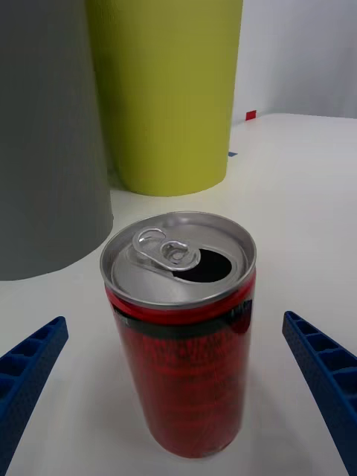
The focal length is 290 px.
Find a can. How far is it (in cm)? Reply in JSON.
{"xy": [183, 334], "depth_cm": 8.4}
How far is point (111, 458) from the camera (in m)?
0.135
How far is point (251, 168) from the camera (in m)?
0.437
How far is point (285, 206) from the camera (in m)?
0.332
